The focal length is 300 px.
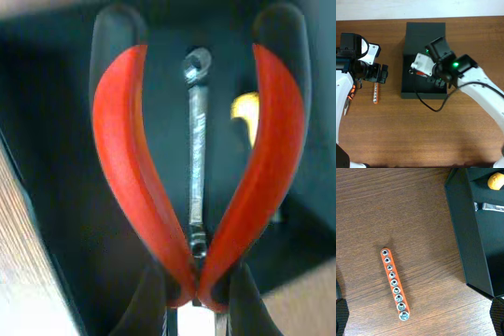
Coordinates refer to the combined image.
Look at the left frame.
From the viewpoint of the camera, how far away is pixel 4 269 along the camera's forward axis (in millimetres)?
232

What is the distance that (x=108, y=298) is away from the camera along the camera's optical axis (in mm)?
246

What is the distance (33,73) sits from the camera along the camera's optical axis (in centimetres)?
22.4

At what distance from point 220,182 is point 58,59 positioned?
0.158 metres

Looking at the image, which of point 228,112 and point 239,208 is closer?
point 239,208

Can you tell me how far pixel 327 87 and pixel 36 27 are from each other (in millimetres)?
179

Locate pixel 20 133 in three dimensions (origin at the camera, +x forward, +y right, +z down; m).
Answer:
(0.187, -0.087, -0.021)

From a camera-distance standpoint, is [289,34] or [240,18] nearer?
[289,34]

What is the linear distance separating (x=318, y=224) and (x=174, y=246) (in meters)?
0.183

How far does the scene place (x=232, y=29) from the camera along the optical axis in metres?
0.251

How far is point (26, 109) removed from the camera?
0.224 m

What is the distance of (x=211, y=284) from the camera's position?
0.276ft

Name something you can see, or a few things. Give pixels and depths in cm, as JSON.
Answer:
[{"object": "wrench", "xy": [197, 140], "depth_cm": 24.5}]

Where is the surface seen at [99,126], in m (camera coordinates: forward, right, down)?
(0.074, -0.016, -0.010)

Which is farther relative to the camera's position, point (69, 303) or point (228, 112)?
point (228, 112)

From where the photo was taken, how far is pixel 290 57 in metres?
0.065

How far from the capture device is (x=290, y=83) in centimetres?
6.6

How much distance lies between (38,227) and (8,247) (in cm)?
9.5
